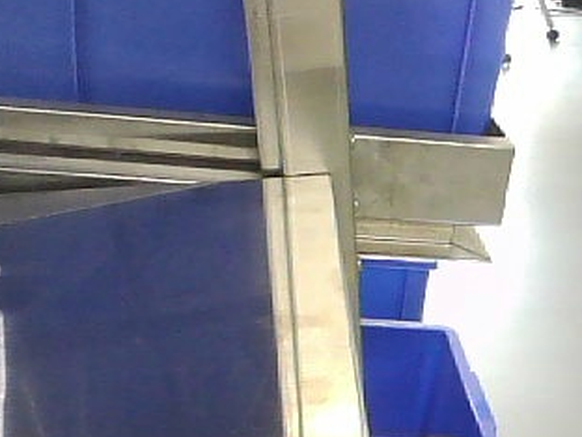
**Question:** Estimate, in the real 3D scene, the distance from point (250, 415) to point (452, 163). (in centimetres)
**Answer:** 37.4 cm

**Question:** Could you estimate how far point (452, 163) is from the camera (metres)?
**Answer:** 0.725 m

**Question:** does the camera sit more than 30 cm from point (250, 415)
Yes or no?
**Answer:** Yes

